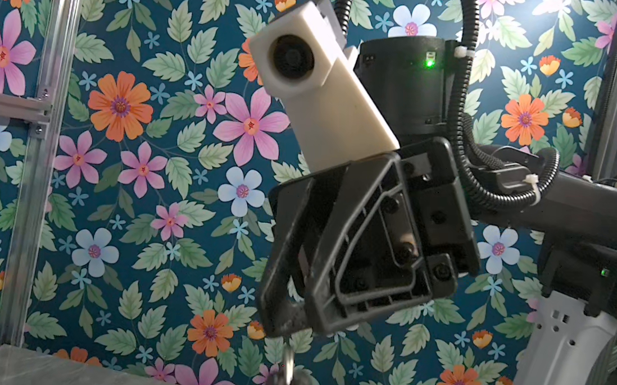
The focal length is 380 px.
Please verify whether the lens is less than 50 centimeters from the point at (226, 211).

No.

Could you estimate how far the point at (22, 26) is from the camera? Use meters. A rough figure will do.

Somewhere near 0.58 meters.

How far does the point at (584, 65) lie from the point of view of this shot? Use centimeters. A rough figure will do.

73 centimeters or so.

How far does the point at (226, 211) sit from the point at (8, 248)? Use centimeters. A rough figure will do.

39 centimeters

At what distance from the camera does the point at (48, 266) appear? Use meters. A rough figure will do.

0.70 meters from the camera.

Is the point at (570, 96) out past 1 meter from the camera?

No.

